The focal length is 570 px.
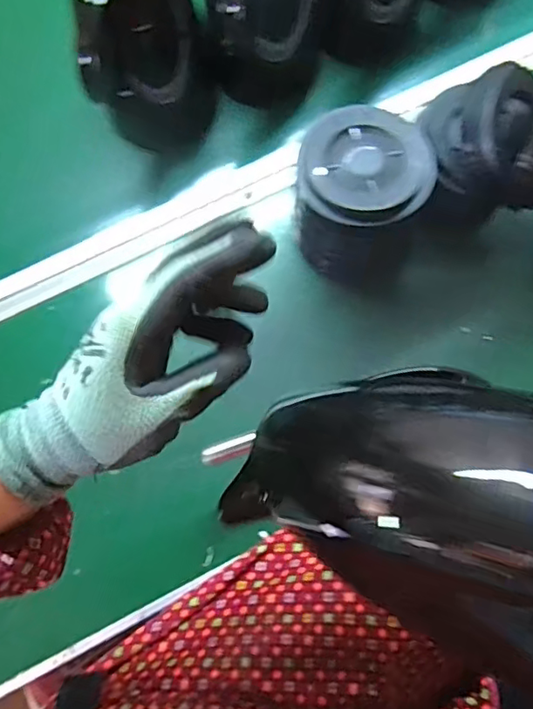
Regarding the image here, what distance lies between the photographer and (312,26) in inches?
24.29

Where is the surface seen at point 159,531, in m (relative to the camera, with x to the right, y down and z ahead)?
(-0.112, 0.184, 0.598)

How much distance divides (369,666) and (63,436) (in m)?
0.288

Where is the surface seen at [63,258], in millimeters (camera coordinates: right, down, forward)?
(-222, -106, 627)

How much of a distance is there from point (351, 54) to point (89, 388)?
0.549 m

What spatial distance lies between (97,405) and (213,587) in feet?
0.864

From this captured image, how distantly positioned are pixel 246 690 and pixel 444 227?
18.62 inches

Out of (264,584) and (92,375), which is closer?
(92,375)

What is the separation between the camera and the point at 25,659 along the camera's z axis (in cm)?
55.2

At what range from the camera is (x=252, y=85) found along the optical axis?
642 mm

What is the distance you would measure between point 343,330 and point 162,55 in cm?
33.4

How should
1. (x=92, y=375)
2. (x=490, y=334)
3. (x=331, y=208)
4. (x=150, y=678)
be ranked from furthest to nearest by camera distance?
(x=490, y=334) → (x=331, y=208) → (x=150, y=678) → (x=92, y=375)

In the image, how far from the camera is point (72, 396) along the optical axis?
0.289 metres

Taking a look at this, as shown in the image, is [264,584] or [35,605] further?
[35,605]

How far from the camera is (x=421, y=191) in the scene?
50.7 cm

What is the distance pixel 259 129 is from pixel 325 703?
580 millimetres

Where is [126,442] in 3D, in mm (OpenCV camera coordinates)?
(-70, 44, 290)

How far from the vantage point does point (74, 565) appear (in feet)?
1.860

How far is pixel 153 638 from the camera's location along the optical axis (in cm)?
47.0

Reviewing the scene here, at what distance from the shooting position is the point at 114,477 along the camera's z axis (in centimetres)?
57.9

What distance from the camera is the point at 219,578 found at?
48.4 cm

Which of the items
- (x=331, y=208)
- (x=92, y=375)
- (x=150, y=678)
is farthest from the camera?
(x=331, y=208)

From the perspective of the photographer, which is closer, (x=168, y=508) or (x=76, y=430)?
(x=76, y=430)
